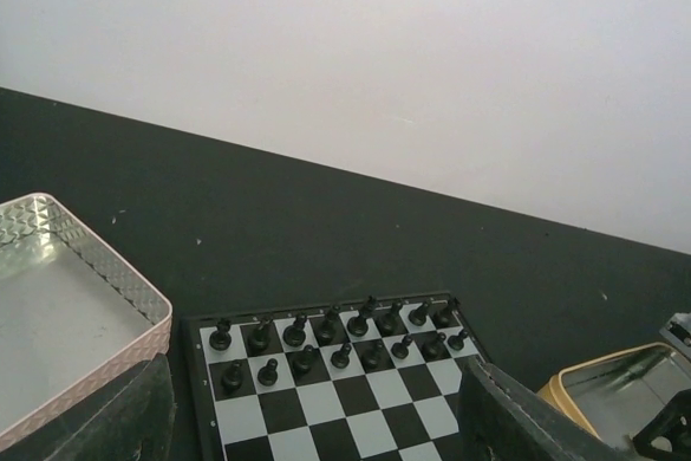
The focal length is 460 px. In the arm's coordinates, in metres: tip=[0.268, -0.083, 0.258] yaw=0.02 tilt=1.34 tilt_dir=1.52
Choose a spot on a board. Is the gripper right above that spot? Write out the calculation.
Board: at (353, 436)
Spot straight below the gripper: below the picture
Offset right in the picture ≈ 0.097 m
Offset up in the picture ≈ 0.113 m
Picture right, in the arm's axes = (cos(yaw), sin(yaw)) = (cos(0.02), sin(0.02)) = (1.000, 0.020)
Picture up, in the arm's axes = (-sin(yaw), cos(yaw)) = (-0.020, 1.000)
Move = offset right × picture right + offset up × picture up = 0.097 × (1.000, 0.020) + 0.113 × (-0.020, 1.000) = (0.095, 0.115) m
Goal = tip + move = (0.268, -0.083) + (0.095, 0.115) = (0.363, 0.032) m
Distance to move = √(0.095² + 0.115²) = 0.149 m
Lined up (within 0.02 m)? 0.149 ≥ 0.02, so no
